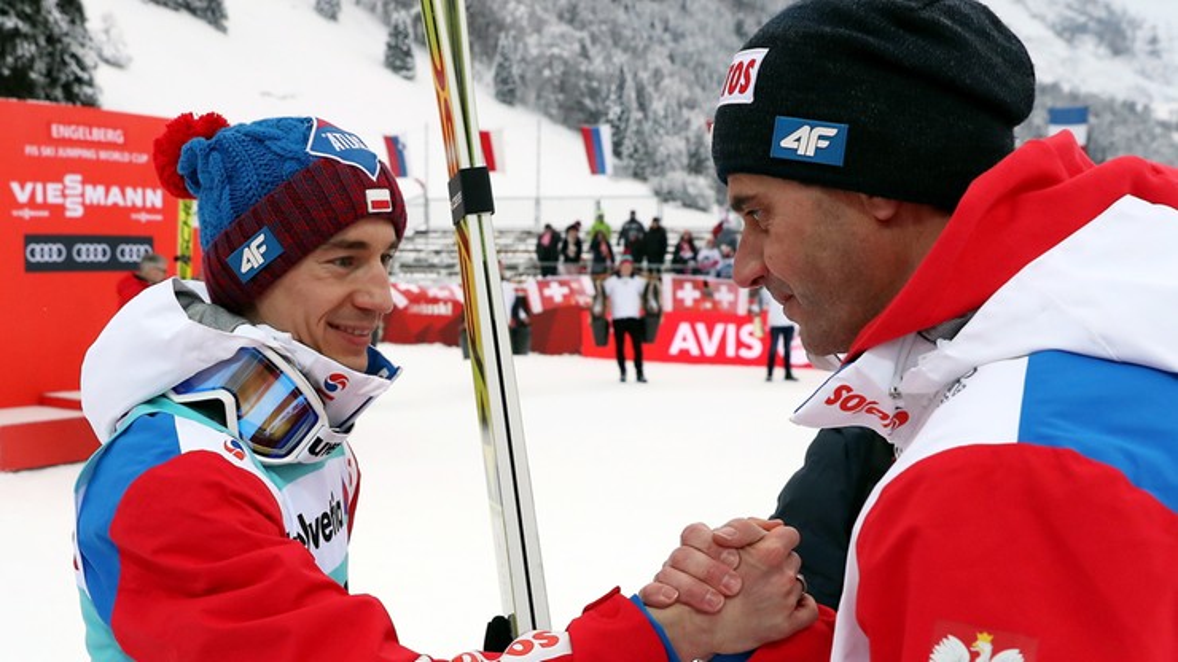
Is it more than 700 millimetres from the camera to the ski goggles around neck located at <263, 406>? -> yes
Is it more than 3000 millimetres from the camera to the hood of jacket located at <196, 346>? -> no
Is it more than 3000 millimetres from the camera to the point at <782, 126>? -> no
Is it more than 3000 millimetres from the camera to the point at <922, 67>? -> no
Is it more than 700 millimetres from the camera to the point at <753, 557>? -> yes
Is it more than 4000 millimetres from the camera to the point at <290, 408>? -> no
